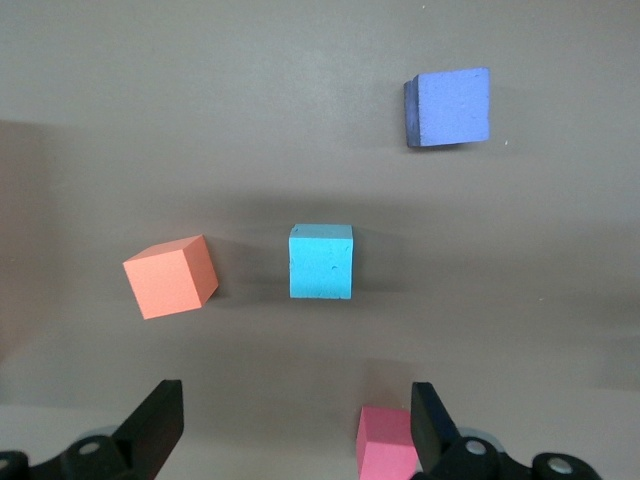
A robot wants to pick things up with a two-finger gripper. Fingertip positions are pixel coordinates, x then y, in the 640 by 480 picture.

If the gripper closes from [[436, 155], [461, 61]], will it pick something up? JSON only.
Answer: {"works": true}

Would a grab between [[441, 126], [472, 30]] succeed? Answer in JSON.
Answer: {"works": false, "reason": "finger_hits_object"}

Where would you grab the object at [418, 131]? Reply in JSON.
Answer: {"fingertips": [[439, 67], [443, 151]]}

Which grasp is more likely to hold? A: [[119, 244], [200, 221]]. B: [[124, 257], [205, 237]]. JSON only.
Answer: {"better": "B", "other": "slips"}

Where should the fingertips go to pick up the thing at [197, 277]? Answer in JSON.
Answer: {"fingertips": [[133, 254], [215, 294]]}

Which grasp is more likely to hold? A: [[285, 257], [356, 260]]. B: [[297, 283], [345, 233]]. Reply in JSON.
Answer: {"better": "A", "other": "too_narrow"}

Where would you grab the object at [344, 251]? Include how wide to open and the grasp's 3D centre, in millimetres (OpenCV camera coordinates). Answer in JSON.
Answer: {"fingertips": [[282, 257], [360, 259]], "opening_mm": 78, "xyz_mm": [-2, 14, 387]}

